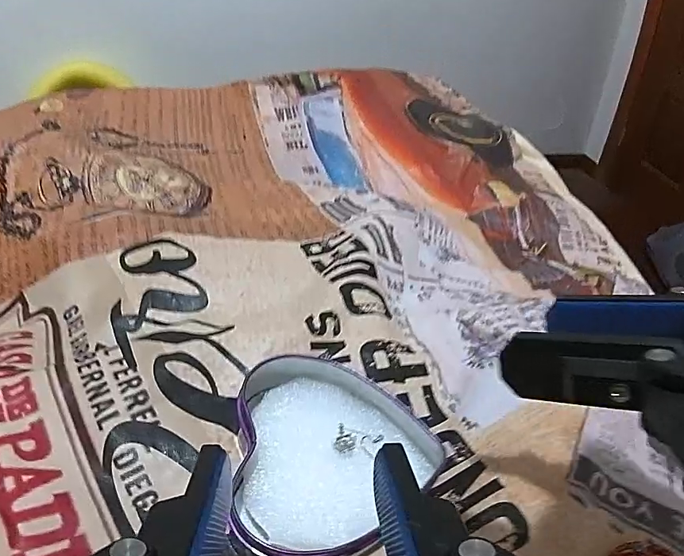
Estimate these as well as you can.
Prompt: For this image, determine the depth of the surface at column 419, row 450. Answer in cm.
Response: Estimated at 22.0 centimeters.

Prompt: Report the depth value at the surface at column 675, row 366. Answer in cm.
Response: Roughly 8.6 centimeters.

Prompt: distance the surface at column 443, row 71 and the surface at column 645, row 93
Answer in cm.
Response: The distance is about 95.3 centimeters.

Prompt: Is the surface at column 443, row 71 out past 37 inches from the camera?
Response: yes

